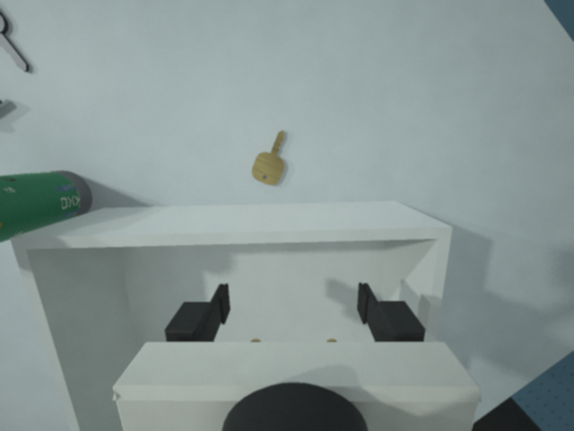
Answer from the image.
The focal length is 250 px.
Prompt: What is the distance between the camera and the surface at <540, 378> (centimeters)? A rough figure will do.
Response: 110 cm

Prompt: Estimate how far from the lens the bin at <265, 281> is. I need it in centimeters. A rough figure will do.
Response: 26 cm

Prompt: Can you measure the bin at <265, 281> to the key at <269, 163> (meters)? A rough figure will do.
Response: 0.12 m

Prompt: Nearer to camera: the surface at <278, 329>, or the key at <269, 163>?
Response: The key at <269, 163>

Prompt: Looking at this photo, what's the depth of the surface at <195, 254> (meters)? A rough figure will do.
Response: 0.25 m

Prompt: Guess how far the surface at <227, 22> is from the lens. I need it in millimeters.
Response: 203 mm

